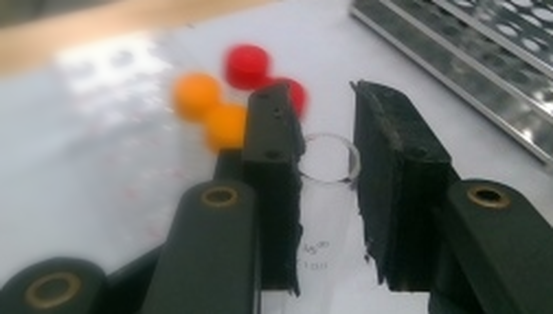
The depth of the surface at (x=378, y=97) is 10.1 cm.
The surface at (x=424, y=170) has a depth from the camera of 7.9 cm.
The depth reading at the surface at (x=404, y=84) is 41.4 cm.
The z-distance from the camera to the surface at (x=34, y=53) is 42.0 cm.
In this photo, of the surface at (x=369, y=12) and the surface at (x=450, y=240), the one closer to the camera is the surface at (x=450, y=240).
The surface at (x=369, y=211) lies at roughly 9.6 cm from the camera.
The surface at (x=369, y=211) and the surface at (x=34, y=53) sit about 41.4 cm from each other.
